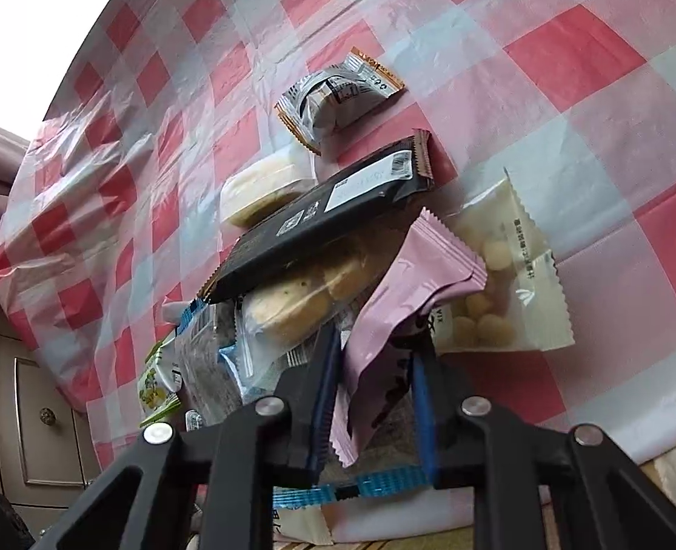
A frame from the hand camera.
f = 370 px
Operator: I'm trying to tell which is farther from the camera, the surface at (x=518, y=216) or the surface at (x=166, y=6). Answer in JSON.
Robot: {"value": "surface at (x=166, y=6)"}
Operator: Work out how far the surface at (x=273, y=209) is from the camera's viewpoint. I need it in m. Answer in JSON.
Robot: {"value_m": 0.216}
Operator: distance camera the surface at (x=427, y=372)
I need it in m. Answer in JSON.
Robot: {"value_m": 0.096}
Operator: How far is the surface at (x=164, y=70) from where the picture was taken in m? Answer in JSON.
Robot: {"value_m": 0.384}
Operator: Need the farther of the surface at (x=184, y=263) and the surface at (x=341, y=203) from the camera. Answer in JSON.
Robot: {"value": "surface at (x=184, y=263)"}
